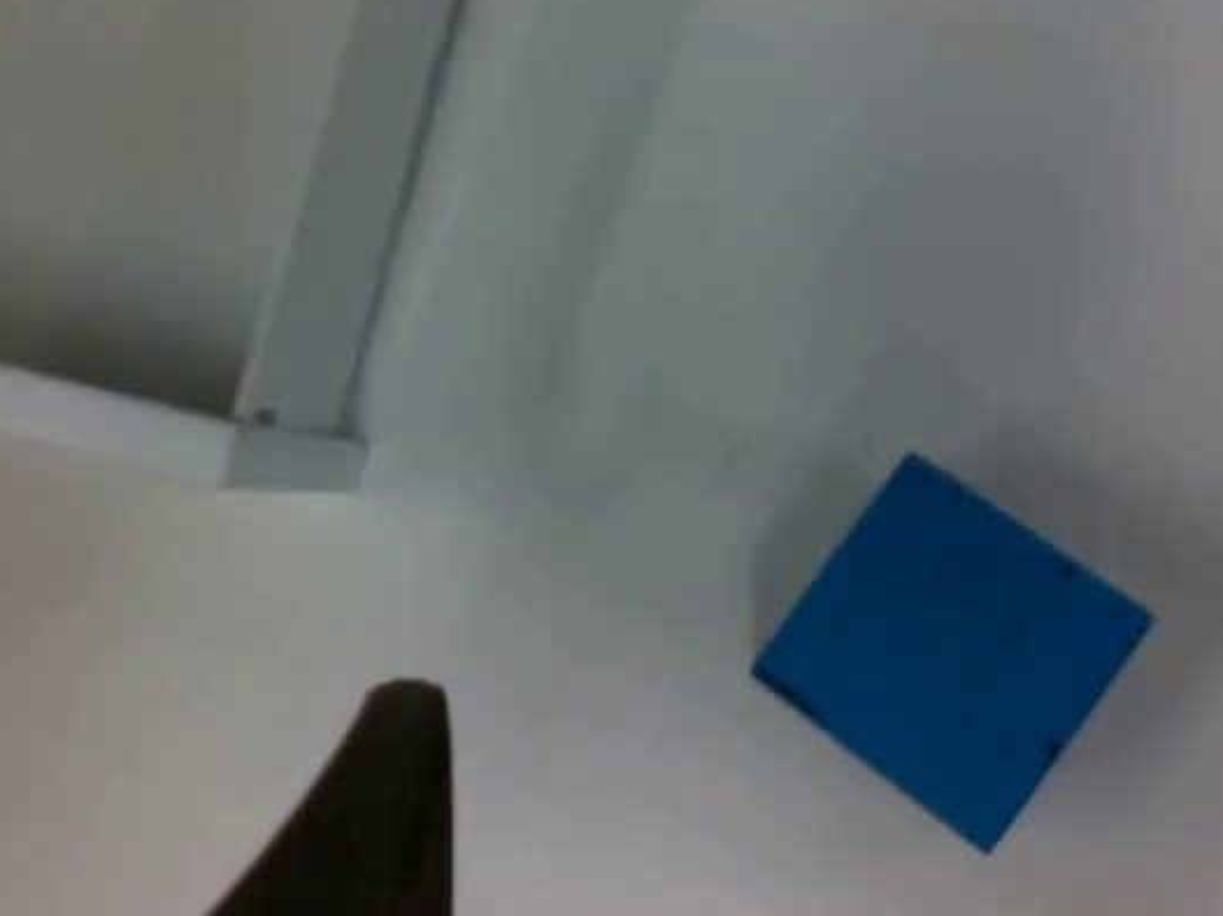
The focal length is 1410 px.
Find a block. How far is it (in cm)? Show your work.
Location: (949, 649)
Opposite edges: (866, 761), (1033, 532)
Span in the image = sqrt((1033 - 866)^2 + (761 - 532)^2) = 283 px
Physical span: about 5.0 cm
Depth = focal length * physical span / span in the image = 1410 * 5.0 / 283 = 24.9 cm
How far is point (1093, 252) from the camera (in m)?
0.302
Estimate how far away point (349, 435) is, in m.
0.323
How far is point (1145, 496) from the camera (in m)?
0.288
